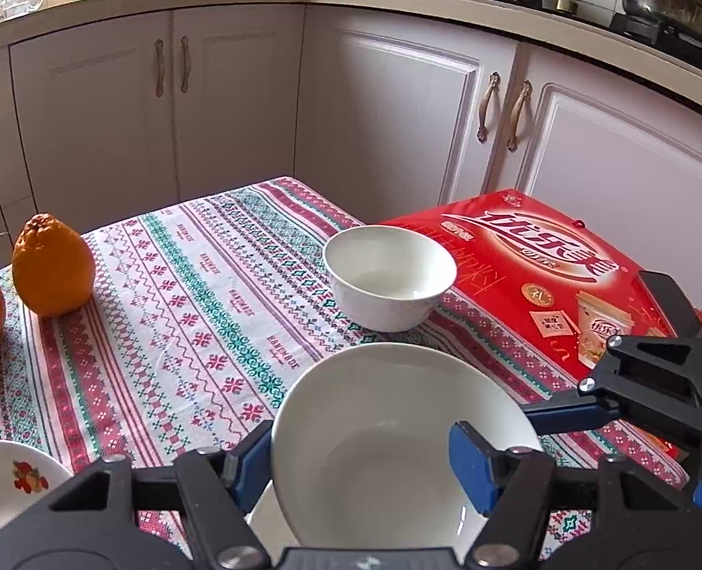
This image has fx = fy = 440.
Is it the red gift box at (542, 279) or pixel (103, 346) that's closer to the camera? pixel (103, 346)
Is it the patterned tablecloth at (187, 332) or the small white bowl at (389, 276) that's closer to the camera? patterned tablecloth
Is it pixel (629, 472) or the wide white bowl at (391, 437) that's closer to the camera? pixel (629, 472)
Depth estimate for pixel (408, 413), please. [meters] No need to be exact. 0.17
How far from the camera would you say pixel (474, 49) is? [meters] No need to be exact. 0.72
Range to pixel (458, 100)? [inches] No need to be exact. 31
